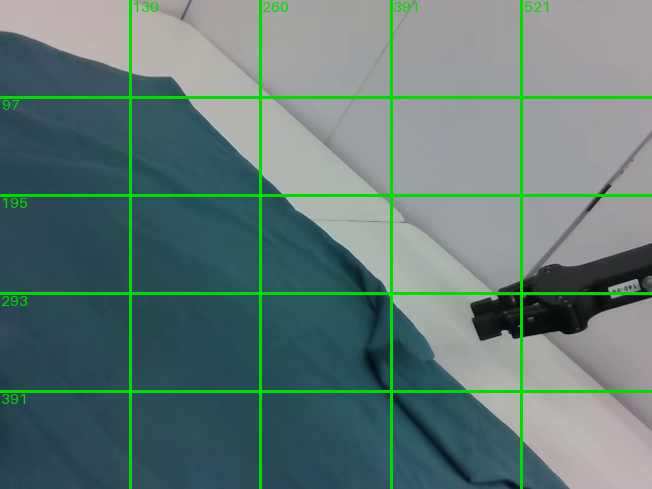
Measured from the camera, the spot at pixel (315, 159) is 36 inches away.
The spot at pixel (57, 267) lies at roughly 15 inches from the camera.
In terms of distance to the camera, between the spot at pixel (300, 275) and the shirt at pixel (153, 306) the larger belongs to the spot at pixel (300, 275).
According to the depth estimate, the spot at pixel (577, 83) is 31 inches from the camera.
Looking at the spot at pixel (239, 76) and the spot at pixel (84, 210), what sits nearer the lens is the spot at pixel (84, 210).
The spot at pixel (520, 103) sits 32 inches from the camera.
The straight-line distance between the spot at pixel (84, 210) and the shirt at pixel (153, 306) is 4 inches.
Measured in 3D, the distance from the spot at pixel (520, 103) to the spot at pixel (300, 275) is 17 inches.
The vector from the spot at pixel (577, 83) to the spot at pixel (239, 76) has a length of 21 inches.
